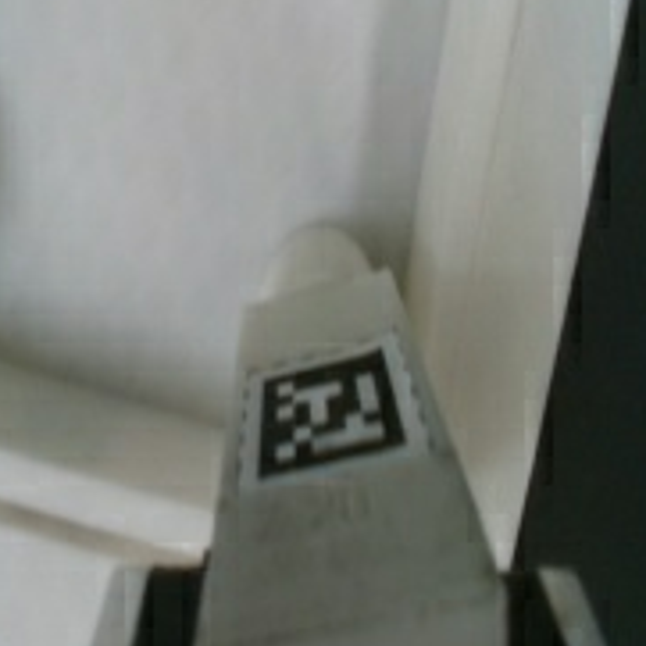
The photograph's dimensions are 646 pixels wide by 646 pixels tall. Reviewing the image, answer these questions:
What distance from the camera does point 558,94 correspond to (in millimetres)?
109

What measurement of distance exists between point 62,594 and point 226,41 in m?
0.08

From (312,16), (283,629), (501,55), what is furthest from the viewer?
(312,16)

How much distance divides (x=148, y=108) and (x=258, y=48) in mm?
27

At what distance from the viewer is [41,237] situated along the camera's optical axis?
13.0cm

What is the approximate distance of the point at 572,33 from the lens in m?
0.11

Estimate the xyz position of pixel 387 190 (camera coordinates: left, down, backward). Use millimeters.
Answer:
(-15, -18, -135)

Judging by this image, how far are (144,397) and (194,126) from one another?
0.04m

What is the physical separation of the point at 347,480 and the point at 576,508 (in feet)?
0.38

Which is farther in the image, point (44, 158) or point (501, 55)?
point (44, 158)

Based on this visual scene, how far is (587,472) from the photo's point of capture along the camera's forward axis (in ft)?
0.52

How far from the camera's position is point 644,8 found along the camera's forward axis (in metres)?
0.14

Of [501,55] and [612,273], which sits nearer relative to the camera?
[501,55]

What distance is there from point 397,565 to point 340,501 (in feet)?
0.03

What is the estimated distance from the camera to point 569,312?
14.8cm

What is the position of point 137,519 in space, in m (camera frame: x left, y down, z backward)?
(0.039, 0.023, -0.118)

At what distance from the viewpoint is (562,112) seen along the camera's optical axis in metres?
0.11

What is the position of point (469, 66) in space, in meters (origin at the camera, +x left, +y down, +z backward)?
(-0.028, -0.028, -0.110)

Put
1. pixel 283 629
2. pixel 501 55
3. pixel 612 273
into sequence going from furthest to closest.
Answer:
1. pixel 612 273
2. pixel 501 55
3. pixel 283 629

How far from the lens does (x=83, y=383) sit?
13.7 centimetres

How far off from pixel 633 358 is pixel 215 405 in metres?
0.11

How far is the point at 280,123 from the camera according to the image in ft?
0.43

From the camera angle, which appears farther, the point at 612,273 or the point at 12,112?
the point at 612,273
